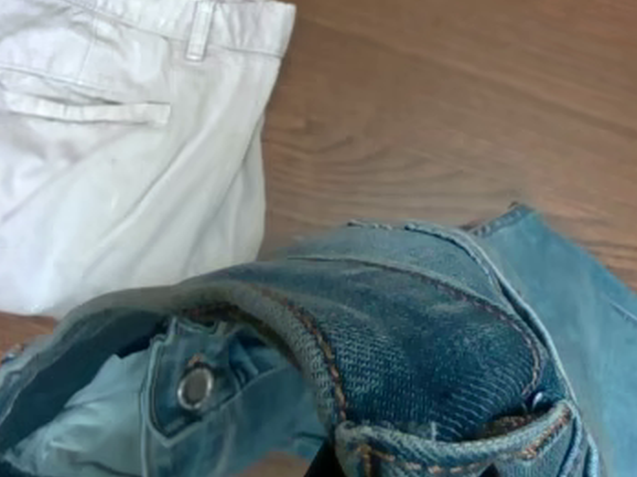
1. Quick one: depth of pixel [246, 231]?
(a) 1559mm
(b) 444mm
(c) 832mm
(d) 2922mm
b
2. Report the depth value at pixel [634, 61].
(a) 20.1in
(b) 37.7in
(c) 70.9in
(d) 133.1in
a
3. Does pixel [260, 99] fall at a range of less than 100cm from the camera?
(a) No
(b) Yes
b
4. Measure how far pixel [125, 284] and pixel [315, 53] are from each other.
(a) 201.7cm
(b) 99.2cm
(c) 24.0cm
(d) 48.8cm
c
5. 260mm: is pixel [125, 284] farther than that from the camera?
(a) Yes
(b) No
a
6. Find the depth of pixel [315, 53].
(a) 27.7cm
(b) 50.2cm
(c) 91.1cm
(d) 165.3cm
b
